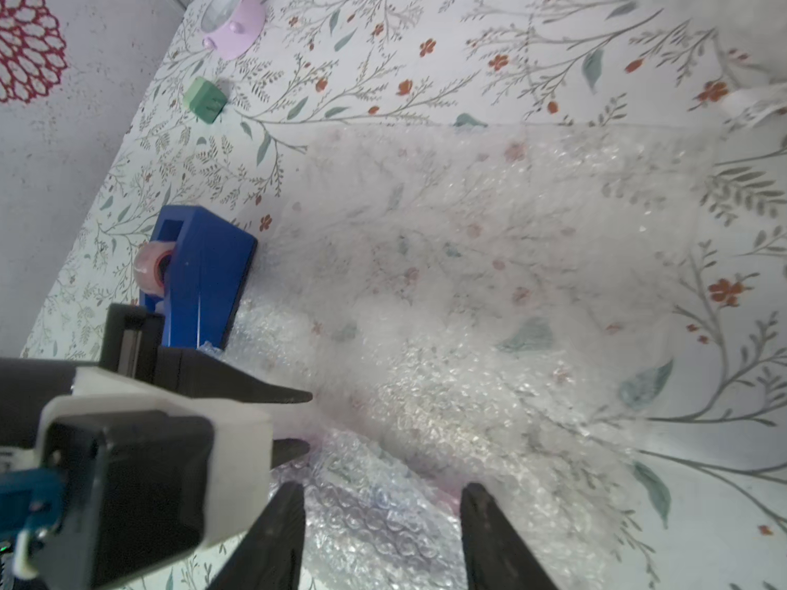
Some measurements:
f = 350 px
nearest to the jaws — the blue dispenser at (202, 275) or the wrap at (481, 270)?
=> The wrap.
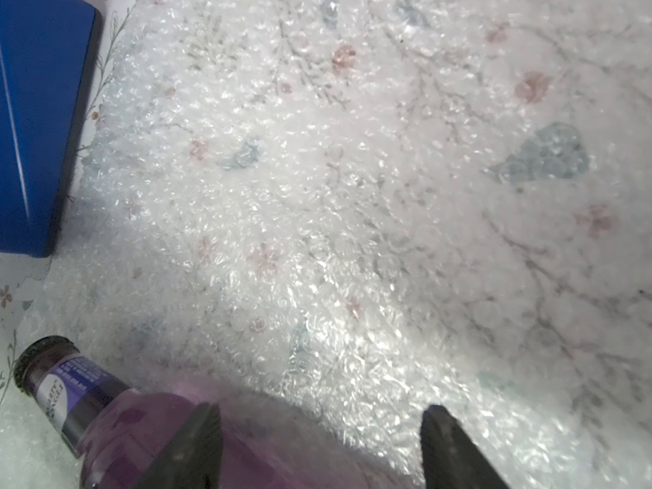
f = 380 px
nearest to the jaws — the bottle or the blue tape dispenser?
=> The bottle.
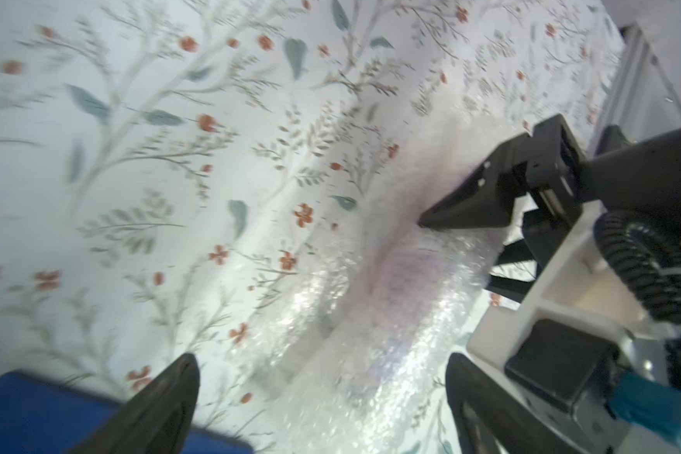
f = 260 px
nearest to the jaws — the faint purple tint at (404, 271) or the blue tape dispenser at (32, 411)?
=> The faint purple tint.
